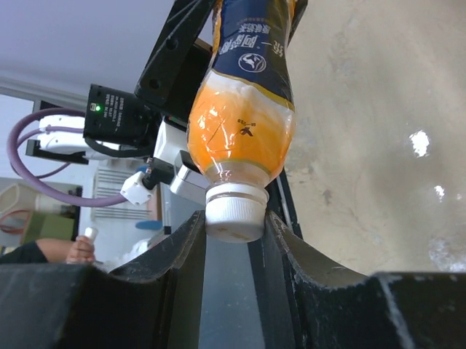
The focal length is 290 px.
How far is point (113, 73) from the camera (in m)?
0.70
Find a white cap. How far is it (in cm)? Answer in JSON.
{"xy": [235, 214], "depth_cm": 13.3}
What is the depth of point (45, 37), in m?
0.59
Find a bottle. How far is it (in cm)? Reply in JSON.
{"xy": [242, 116], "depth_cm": 14.8}
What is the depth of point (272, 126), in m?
0.15
